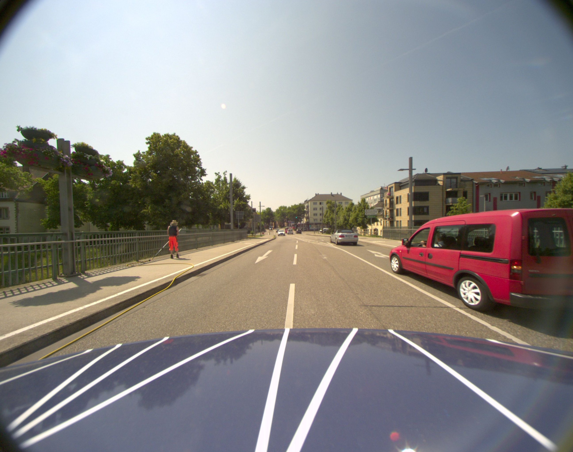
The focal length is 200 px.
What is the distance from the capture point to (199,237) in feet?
45.1

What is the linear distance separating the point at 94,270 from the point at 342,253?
11409 mm

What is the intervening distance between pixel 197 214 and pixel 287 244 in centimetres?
1678

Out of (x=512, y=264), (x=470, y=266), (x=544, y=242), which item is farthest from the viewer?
(x=512, y=264)

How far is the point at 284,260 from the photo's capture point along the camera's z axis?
1002 cm

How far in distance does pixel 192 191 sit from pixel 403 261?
29.5 m

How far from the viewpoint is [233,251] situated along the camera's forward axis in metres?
13.1

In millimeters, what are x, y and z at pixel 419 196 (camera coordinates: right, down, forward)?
(25120, -6062, 38352)

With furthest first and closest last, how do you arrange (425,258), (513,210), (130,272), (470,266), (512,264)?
(513,210) → (130,272) → (425,258) → (512,264) → (470,266)

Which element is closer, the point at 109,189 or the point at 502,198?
the point at 109,189

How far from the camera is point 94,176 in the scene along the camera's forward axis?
6368 millimetres

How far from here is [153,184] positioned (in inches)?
1070

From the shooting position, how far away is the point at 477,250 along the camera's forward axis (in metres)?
3.91

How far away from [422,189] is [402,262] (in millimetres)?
39937

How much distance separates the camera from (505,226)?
3.10 meters

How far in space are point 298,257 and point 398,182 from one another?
44282mm

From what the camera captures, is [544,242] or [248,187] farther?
[248,187]

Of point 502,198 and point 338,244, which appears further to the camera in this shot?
point 502,198

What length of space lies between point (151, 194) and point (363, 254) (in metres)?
28.2

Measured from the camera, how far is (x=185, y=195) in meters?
24.7

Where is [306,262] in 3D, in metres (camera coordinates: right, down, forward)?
(0.90, 1.59, 9.43)

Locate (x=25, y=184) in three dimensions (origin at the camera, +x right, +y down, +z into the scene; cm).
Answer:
(-3323, -560, 2555)

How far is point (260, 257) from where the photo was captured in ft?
37.5
